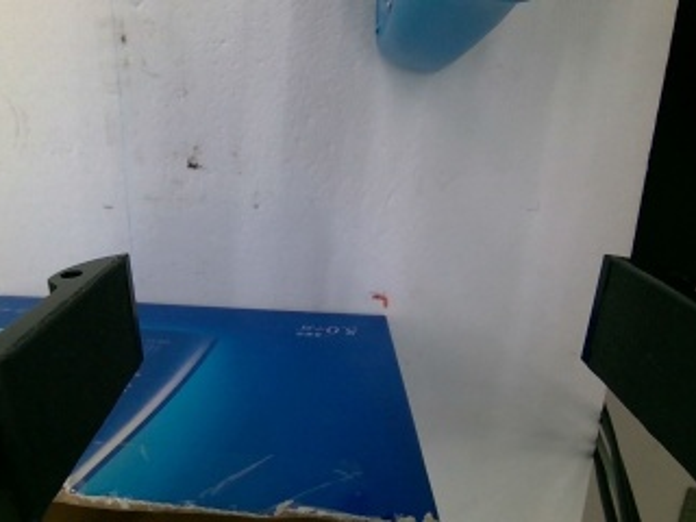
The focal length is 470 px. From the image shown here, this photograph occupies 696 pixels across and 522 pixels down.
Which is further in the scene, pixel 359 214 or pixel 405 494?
pixel 359 214

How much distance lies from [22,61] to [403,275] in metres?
0.247

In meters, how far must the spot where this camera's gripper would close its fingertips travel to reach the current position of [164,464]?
0.087

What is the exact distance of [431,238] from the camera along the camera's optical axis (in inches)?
11.03

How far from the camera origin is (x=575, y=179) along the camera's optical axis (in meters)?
0.275

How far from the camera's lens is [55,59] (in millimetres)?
250

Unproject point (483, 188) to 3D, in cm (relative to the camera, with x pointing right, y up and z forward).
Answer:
(7.7, 4.1, 27.4)

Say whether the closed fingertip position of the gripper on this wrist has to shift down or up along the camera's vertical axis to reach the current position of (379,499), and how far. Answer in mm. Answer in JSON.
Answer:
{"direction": "down", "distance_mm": 62}

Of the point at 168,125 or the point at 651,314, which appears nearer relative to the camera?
the point at 651,314

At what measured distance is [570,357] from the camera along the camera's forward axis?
0.301 meters

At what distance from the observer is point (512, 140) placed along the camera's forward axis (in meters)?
0.268

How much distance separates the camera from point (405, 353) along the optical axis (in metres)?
0.297

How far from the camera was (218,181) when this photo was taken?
0.881 feet

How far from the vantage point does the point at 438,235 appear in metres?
0.280

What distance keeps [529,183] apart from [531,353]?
10.5 cm

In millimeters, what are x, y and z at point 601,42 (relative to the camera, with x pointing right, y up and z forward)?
(135, 117, 258)

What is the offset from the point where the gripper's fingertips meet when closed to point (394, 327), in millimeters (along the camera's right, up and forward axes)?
(26, -33, 179)

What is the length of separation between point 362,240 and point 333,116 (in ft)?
0.236

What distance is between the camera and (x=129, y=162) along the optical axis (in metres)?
0.265

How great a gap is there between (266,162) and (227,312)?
0.092 m

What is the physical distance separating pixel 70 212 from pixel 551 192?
0.281 metres

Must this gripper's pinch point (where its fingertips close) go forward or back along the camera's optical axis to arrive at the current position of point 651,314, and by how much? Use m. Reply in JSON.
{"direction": "back", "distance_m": 0.029}

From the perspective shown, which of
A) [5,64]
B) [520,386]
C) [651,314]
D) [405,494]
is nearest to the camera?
[651,314]

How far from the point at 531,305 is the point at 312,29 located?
0.668ft

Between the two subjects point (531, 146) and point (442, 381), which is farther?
point (442, 381)

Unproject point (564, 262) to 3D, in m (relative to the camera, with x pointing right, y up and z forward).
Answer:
(0.127, -0.001, 0.286)

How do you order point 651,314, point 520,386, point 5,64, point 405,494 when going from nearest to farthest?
point 651,314, point 405,494, point 5,64, point 520,386
